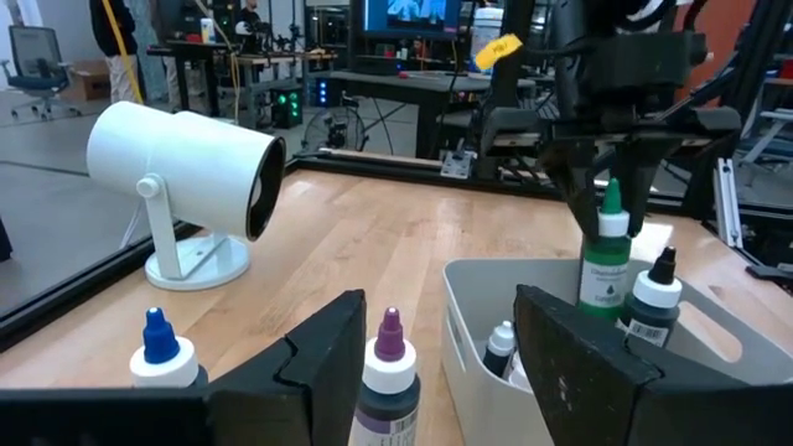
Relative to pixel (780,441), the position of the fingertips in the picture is higher.
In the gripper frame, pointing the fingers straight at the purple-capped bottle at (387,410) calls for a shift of 1.6 cm left and 9.0 cm down.
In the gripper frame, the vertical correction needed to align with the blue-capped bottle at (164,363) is 6.8 cm down.
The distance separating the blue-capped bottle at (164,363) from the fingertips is 14.8 cm.
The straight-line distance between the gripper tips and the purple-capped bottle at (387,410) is 10.5 cm.
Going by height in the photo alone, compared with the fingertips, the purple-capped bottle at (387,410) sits lower.
